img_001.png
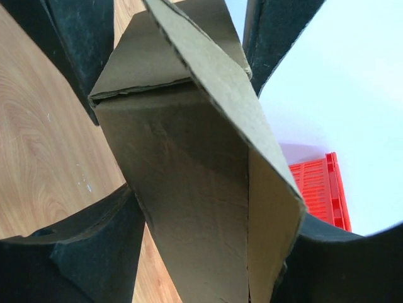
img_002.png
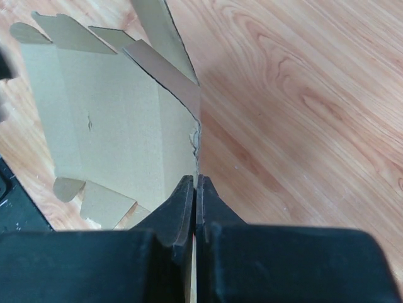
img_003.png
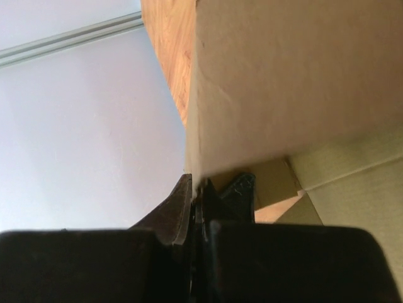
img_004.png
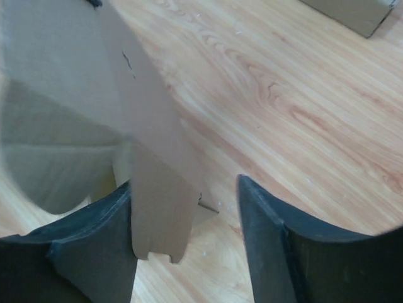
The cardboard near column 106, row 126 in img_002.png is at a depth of 31 cm.
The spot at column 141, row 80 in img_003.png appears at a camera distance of 76 cm.
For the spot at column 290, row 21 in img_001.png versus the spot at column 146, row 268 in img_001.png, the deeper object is the spot at column 146, row 268 in img_001.png.
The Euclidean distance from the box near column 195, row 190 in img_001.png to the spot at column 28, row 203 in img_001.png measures 18 cm.
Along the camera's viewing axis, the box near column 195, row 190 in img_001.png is 10 cm out.
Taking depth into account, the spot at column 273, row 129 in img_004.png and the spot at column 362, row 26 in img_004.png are 20 cm apart.
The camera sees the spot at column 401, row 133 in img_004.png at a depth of 33 cm.
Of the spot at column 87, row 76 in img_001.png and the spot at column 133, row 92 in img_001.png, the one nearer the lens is the spot at column 133, row 92 in img_001.png.
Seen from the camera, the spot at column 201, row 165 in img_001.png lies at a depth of 9 cm.
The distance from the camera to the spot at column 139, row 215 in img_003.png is 74 cm.
